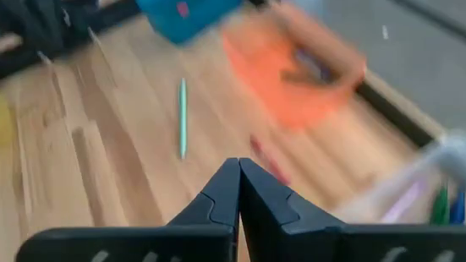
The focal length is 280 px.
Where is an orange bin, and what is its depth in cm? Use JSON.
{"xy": [278, 32], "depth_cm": 47.9}
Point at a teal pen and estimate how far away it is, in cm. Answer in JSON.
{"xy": [182, 84], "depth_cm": 46.7}
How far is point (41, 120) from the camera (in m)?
0.481
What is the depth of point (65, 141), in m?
0.446
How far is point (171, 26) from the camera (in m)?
0.482
